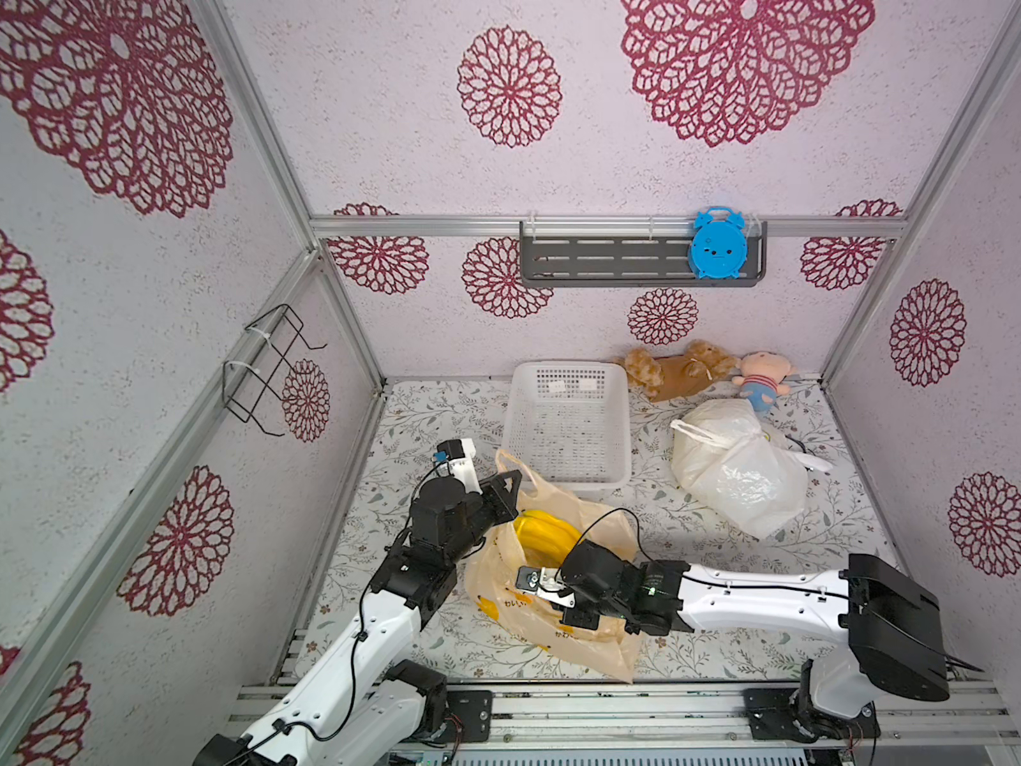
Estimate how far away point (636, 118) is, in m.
0.819
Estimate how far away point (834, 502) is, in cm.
100.6
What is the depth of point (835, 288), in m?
1.087
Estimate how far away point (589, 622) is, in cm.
70.3
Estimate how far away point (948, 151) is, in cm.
83.4
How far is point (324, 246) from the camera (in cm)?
98.1
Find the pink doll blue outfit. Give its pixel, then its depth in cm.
(763, 375), 115.6 cm
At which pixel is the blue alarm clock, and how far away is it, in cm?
(718, 241), 91.9 cm
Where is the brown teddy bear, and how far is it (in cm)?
(660, 378), 110.6 cm
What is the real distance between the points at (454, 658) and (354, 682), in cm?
39.0
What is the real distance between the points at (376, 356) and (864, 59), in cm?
116.1
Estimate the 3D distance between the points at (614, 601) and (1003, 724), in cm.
70.1
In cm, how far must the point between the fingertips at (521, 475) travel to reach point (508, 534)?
9.7
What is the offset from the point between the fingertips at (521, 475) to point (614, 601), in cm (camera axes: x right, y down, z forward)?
14.1, 13.4, -20.4
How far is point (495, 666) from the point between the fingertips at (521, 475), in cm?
33.1
